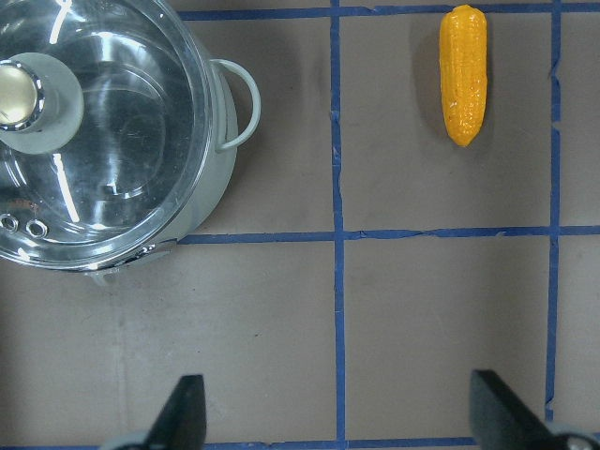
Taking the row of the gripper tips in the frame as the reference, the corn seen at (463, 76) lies above it.
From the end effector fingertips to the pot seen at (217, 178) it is 256 mm.
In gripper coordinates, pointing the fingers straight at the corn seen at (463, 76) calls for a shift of 146 mm to the right and 179 mm up.
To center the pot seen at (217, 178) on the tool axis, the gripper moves 87 mm to the left and 78 mm up.
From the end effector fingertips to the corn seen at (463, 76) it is 366 mm.
